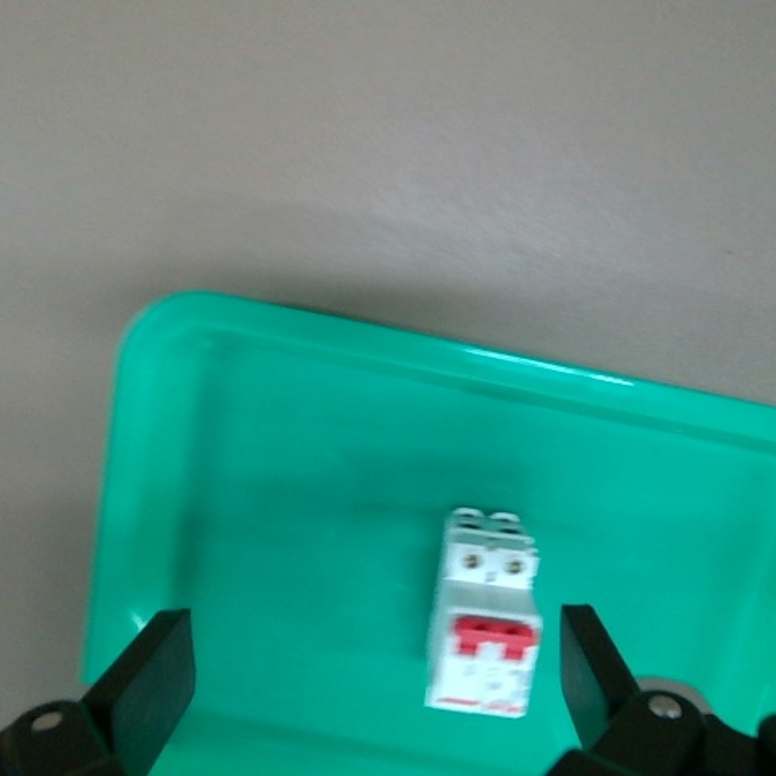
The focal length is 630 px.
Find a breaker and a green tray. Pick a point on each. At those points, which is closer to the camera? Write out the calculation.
Breaker: pixel (487, 626), depth ≈ 23.7 cm
Green tray: pixel (296, 448), depth ≈ 29.4 cm
Compare the depths: 23.7 < 29.4
Answer: breaker
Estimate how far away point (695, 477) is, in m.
0.294
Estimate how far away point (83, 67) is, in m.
0.264
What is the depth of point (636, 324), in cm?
28.2
